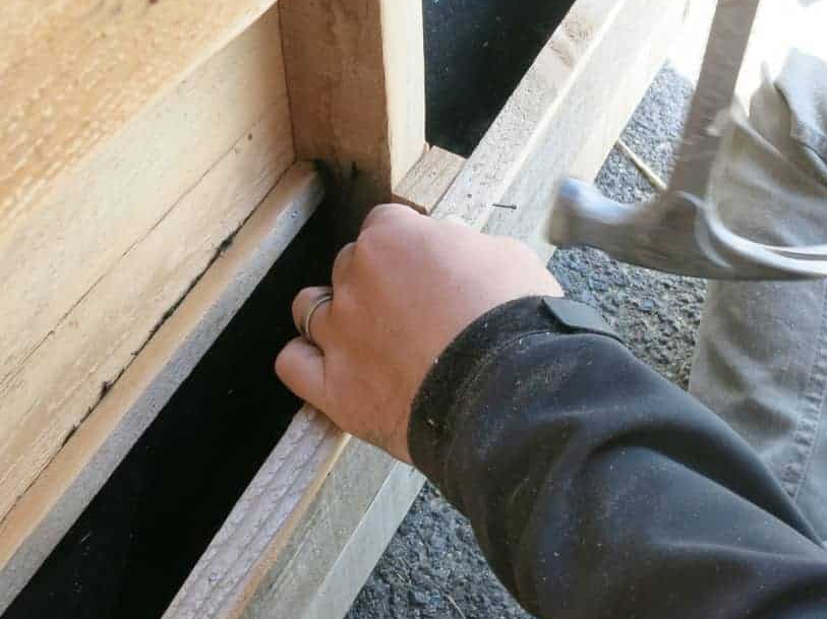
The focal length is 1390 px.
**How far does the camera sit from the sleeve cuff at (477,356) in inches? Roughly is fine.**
23 inches

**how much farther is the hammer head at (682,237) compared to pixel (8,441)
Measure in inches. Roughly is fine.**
5 inches

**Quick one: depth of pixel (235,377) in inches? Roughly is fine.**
29 inches

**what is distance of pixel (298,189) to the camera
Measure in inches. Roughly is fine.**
27 inches

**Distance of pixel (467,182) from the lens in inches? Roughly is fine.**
27 inches

